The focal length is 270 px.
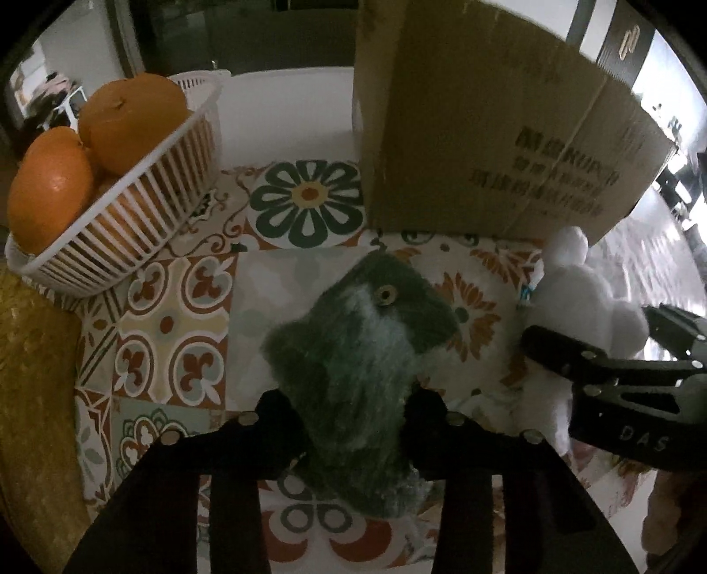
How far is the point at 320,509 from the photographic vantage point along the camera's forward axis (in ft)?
0.356

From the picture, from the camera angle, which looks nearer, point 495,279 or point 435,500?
point 435,500

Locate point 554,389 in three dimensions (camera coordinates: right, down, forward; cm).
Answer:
(10.3, 4.5, 10.3)

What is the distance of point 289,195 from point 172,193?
0.284 feet

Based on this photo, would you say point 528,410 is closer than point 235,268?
Yes

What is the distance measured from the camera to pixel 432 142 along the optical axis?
10.7cm

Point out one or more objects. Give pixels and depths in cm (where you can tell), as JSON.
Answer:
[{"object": "yellow cushion", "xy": [31, 375]}, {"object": "fuzzy grey-green plush toy", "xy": [362, 349], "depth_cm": 10.0}, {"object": "white slatted basket", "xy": [133, 212], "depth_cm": 12.0}]

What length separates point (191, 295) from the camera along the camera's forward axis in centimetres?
15.2

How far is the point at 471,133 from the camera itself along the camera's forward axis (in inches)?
3.92

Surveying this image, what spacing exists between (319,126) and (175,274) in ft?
0.640

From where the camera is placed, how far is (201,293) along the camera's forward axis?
15.3 cm

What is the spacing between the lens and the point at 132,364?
13.1 cm

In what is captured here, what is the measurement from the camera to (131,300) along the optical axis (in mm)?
148

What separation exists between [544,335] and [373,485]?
0.105m

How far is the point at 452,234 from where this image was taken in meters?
0.181

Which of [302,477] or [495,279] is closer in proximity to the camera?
[302,477]

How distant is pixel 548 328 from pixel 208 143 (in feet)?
0.825

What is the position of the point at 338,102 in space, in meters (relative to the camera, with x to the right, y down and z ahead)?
(-0.014, -0.235, 0.260)
